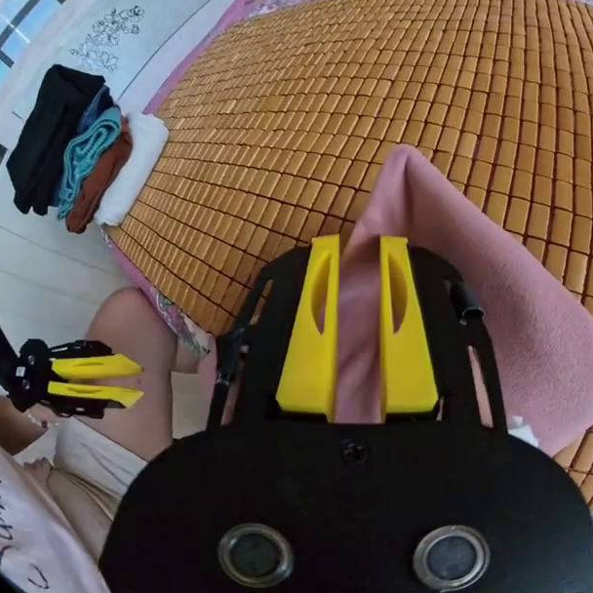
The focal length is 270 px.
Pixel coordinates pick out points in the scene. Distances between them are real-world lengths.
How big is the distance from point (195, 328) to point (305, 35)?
2.162ft

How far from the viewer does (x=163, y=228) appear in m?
0.514

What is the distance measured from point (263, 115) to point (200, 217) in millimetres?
221

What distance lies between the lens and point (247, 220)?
395mm

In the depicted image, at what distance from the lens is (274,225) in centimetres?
36.6

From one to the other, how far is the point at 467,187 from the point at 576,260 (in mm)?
146

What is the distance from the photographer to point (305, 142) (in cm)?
36.9

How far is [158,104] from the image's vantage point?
0.763 meters

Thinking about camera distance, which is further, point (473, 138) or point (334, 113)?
point (334, 113)

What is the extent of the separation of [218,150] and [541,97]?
0.555 metres

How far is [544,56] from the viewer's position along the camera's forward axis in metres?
0.182

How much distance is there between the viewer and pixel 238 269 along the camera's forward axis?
383mm

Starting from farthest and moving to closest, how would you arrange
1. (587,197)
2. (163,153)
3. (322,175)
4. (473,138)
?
(163,153) > (322,175) > (473,138) > (587,197)

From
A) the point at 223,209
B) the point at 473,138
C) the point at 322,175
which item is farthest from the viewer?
the point at 223,209

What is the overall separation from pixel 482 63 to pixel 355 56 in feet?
0.758

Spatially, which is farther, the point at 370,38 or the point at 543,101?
the point at 370,38

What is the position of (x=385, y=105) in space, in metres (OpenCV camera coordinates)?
(0.120, -0.272, 0.313)

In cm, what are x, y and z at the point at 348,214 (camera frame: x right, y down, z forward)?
(6.1, -9.8, 31.2)

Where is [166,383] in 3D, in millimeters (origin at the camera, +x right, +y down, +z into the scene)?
(-255, 174, 509)

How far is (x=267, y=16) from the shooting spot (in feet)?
1.933

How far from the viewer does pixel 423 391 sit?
62 mm

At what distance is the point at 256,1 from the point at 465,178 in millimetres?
1205
